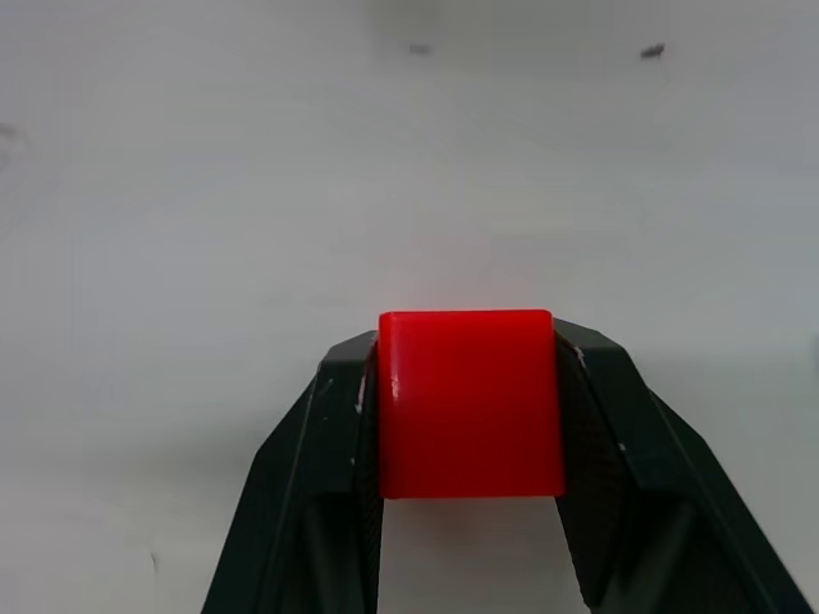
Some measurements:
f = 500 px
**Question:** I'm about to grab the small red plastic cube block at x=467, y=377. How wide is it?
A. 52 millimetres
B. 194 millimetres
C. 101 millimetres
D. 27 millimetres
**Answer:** D. 27 millimetres

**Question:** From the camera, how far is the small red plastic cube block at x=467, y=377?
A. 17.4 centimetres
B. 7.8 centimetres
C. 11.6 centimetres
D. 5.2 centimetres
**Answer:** B. 7.8 centimetres

